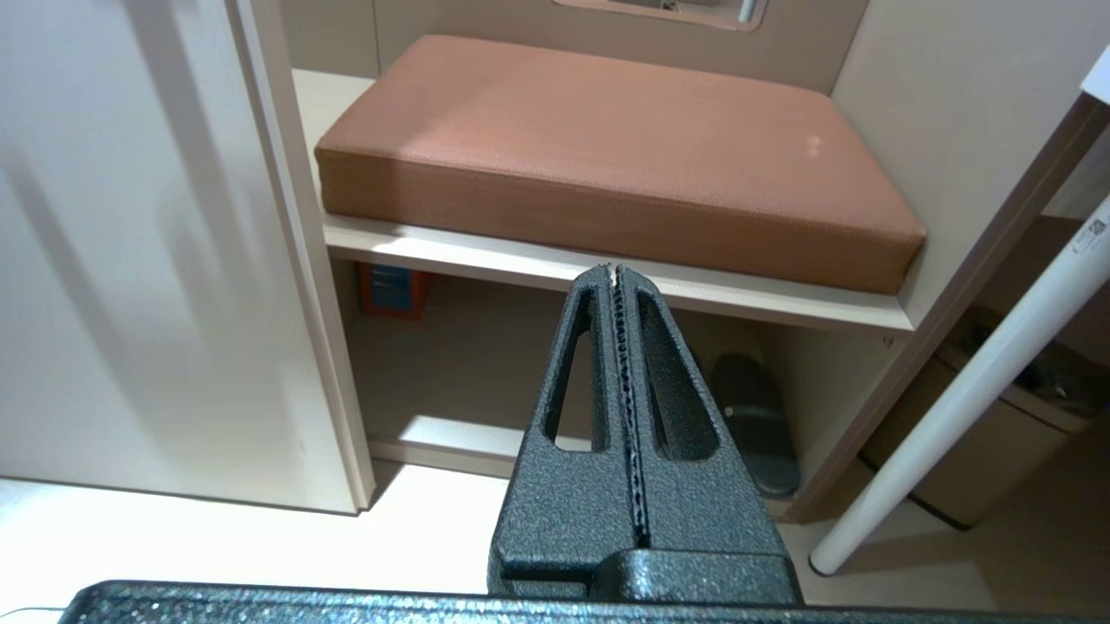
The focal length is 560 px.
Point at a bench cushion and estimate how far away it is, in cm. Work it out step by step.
Pixel: (606, 139)
Edge pixels: (341, 117), (903, 199)
Apparent size = sqrt((903 - 341)^2 + (199 - 117)^2) = 568 px
Actual size: about 66.5 cm
Depth = focal length * actual size / apparent size = 560 * 66.5 / 568 = 65.6 cm
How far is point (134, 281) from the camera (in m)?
0.552
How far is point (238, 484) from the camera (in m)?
0.788
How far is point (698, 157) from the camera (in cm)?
67.2
